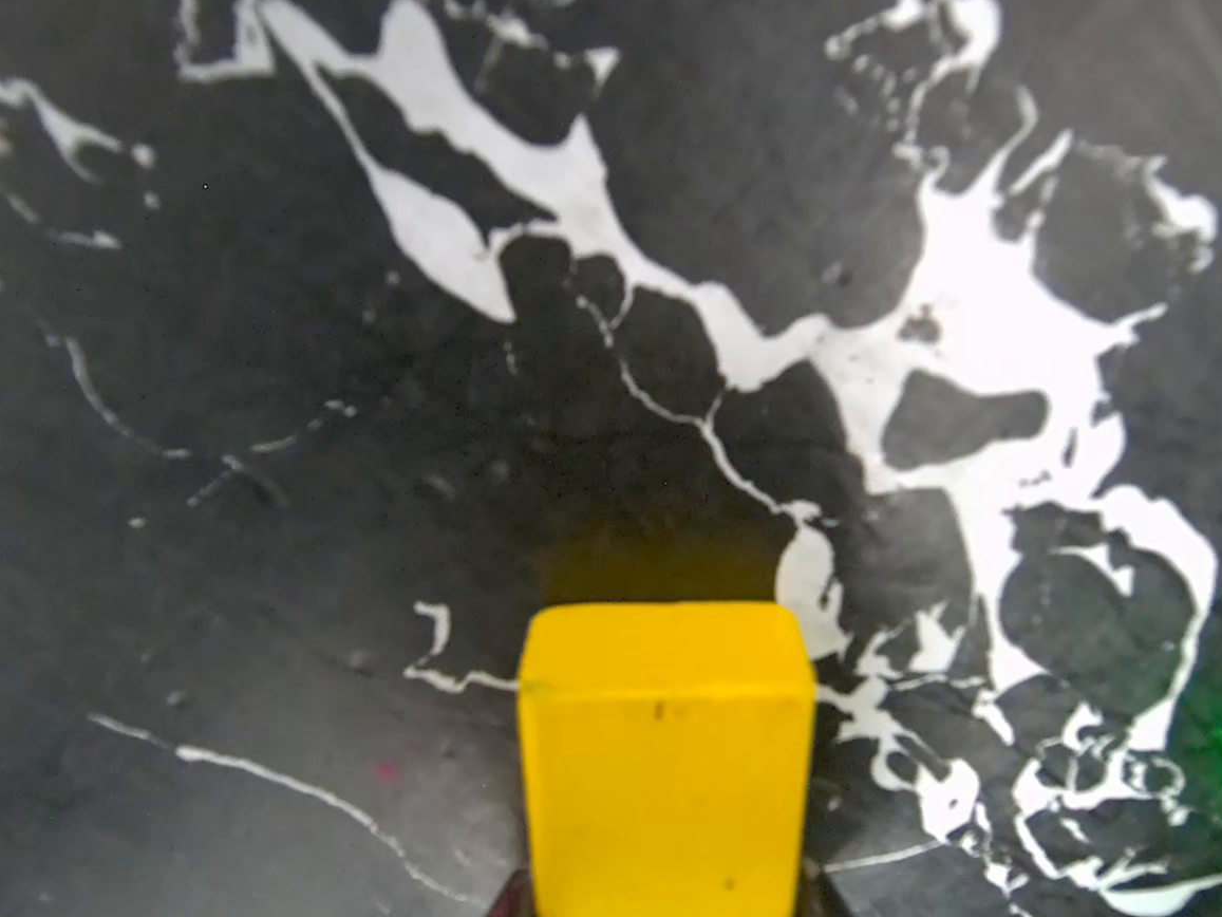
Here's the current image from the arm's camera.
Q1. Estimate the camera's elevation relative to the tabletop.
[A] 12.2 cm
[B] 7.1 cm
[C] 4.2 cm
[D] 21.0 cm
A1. B

